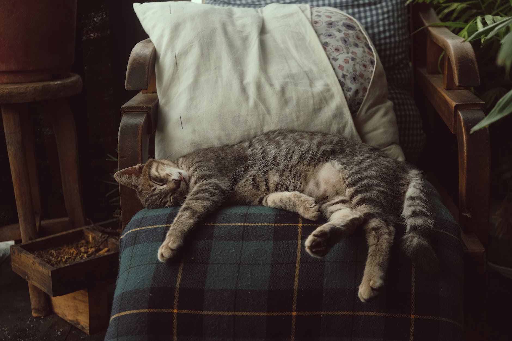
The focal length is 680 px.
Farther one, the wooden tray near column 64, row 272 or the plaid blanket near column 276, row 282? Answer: The wooden tray.
